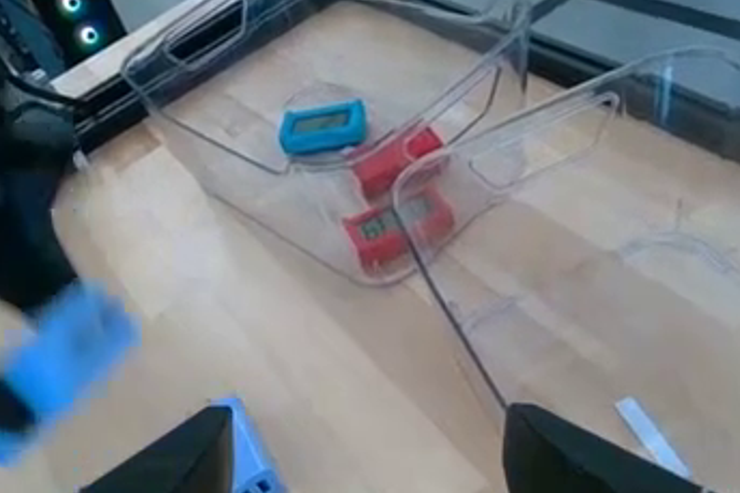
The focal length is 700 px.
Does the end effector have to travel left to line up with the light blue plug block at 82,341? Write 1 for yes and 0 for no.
1
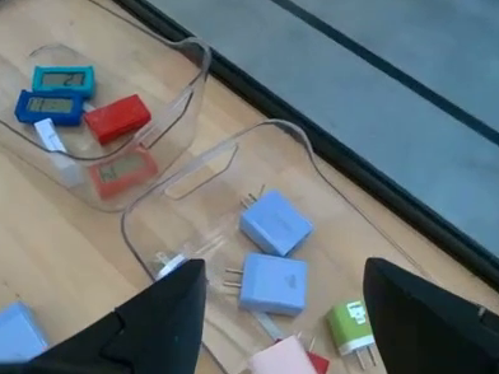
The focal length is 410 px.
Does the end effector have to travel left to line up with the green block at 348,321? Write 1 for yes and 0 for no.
0
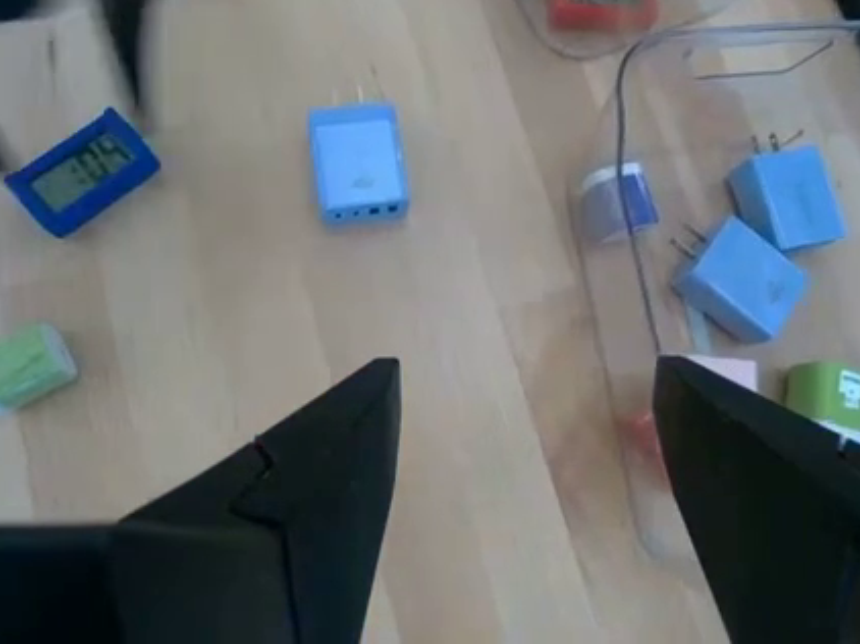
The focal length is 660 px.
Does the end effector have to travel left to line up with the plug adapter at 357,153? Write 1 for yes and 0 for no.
1
